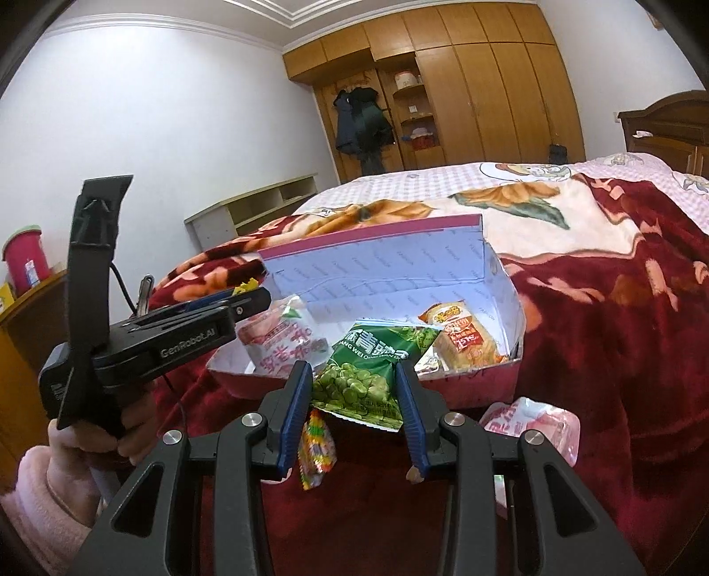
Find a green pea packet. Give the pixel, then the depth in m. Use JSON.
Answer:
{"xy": [361, 377], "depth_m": 0.116}

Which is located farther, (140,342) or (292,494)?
(292,494)

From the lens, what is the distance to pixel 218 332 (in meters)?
0.127

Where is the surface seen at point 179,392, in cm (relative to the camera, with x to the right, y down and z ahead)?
(-22.6, 12.0, 28.1)

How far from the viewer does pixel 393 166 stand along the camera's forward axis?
3.036m

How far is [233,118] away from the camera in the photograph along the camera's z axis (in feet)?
5.652

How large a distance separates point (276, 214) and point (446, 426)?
1.918 m

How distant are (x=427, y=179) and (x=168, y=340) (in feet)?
3.250

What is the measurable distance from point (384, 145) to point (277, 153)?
4.463ft

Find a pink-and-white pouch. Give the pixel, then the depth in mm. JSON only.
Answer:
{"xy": [279, 344], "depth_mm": 230}

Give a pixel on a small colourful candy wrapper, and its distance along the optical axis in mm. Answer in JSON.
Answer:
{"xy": [317, 448], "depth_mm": 176}

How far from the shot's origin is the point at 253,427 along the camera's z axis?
0.073 m

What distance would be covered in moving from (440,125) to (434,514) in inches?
113.89

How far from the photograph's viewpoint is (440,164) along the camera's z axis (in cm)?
254.5

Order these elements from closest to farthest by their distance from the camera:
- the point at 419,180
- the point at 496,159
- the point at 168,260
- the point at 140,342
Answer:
1. the point at 140,342
2. the point at 419,180
3. the point at 168,260
4. the point at 496,159

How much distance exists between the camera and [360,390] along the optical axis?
10.9cm

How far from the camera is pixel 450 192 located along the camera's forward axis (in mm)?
748

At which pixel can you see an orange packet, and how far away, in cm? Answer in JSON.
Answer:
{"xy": [465, 337], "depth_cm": 20.9}

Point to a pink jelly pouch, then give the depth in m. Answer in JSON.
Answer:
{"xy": [532, 423], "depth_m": 0.129}

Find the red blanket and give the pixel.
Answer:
(621, 355)

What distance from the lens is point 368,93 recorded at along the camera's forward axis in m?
2.541

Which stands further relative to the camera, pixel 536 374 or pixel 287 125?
pixel 287 125

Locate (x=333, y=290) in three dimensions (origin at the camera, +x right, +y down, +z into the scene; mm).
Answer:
(-28, -10, 352)
